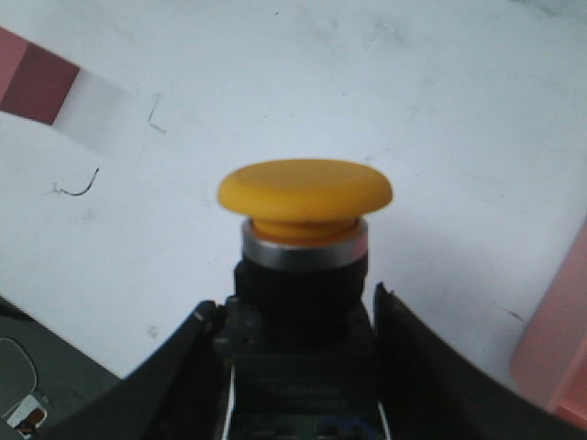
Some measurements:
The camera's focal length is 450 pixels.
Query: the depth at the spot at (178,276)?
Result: About 37.5 centimeters
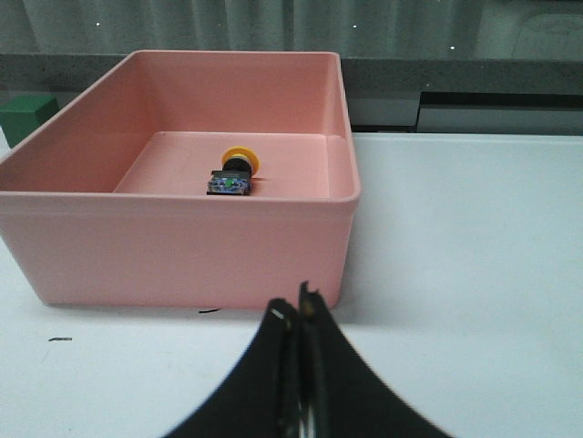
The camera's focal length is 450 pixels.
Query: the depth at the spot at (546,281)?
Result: About 34.9 centimeters
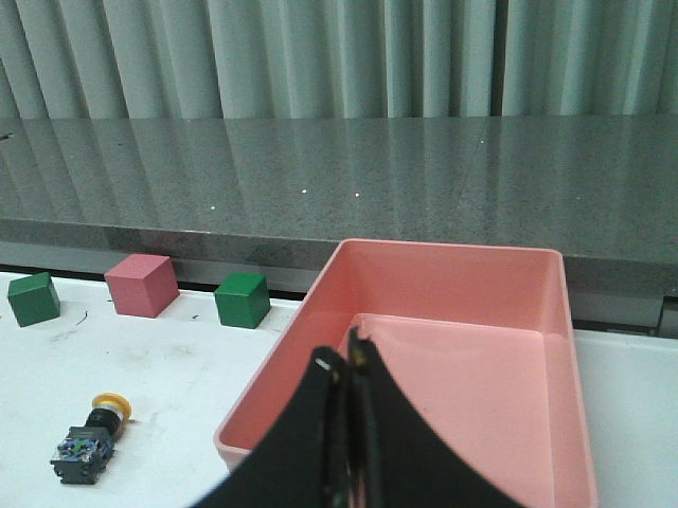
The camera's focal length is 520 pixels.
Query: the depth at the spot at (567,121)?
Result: About 104.1 centimeters
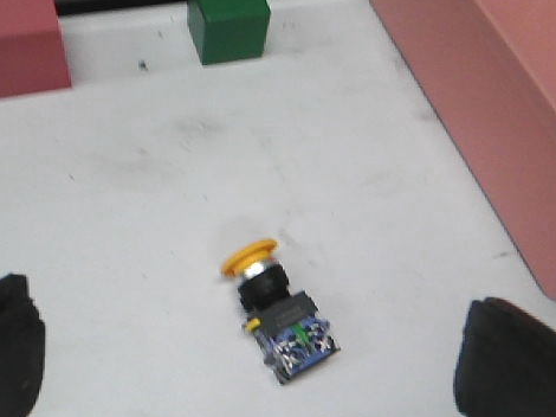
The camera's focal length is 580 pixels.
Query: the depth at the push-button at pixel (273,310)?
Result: About 32.1 centimeters
